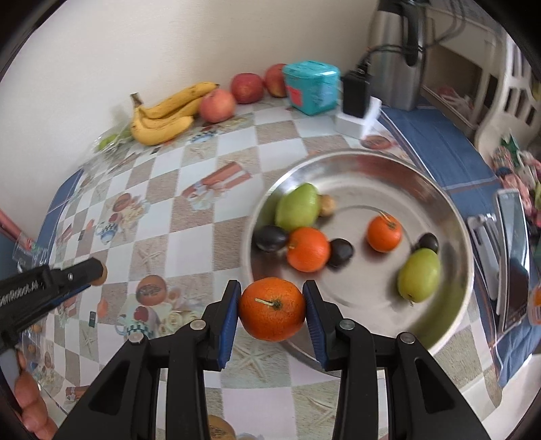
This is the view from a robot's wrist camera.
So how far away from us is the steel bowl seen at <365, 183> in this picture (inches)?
roughly 9 inches
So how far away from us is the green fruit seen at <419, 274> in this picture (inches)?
roughly 5 inches
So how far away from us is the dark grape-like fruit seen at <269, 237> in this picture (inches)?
roughly 7 inches
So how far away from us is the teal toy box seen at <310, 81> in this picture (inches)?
roughly 10 inches
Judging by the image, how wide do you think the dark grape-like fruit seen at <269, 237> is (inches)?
roughly 1 inch
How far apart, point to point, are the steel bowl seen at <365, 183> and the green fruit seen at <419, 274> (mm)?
roughly 129 millimeters
